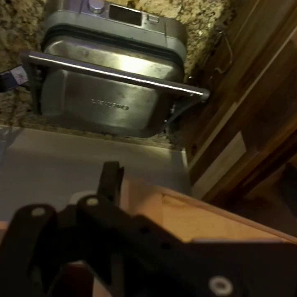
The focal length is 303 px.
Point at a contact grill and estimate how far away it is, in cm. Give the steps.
Position in the image: (111, 99)
Edges: (22, 55), (184, 78)
Size in pixels = √((184 - 22)² + (78 - 55)²) = 164 px
True size ≈ 30.1 cm
Distance = focal length · true size / size in pixels = 303 · 30.1 / 164 = 55.6 cm
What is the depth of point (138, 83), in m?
0.544
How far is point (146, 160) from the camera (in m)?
0.843
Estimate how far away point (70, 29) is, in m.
0.562
